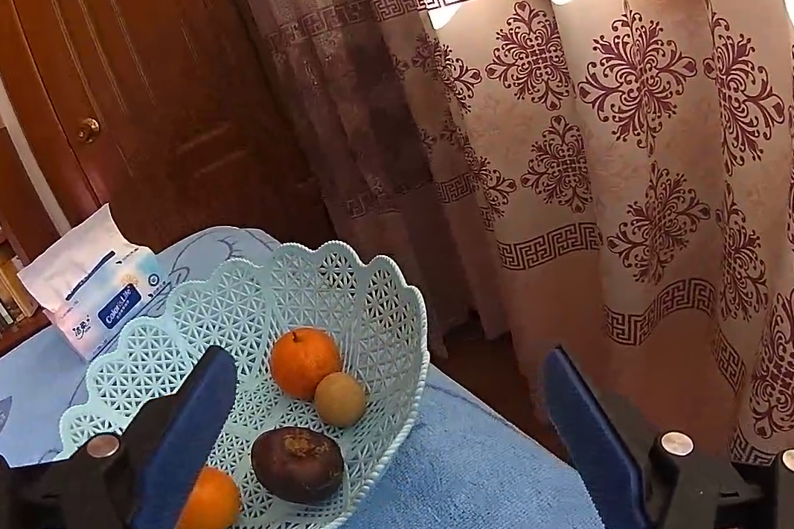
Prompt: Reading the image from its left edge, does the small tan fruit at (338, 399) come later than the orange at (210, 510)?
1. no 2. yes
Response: 2.

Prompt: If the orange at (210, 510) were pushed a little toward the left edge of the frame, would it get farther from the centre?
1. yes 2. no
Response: 1.

